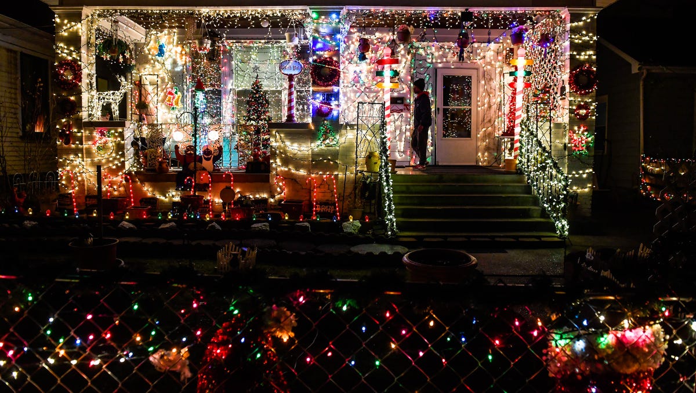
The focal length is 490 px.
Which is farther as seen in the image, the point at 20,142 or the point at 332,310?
the point at 20,142

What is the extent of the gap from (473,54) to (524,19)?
5.32ft

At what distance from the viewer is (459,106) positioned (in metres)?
13.1

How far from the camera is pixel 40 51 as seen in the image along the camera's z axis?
1387cm

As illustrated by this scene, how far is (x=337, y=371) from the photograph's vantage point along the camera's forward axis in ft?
11.2

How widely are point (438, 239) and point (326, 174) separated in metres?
3.35

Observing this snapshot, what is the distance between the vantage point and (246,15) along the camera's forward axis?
11500mm

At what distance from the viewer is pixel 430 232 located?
8641 millimetres

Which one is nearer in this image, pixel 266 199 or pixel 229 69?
pixel 266 199

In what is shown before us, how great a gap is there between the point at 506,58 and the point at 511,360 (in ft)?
34.5

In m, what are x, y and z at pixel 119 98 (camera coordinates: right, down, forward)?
(-5.59, -2.40, 12.04)

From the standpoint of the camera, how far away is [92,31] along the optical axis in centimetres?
1105

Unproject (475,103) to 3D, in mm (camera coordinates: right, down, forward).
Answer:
(3386, -2476, 13109)

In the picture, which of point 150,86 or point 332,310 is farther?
point 150,86

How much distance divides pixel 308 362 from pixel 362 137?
7.71m

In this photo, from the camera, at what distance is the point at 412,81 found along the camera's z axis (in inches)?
506

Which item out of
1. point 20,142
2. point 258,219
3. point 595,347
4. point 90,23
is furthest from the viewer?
point 20,142

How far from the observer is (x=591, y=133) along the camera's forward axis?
34.9 ft

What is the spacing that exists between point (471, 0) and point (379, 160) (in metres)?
4.03

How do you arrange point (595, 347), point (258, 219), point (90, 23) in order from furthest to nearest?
point (90, 23)
point (258, 219)
point (595, 347)

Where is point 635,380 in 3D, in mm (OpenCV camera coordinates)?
(1656, 1059, 2834)

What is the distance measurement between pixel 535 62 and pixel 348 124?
15.3 feet

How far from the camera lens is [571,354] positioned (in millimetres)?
2936
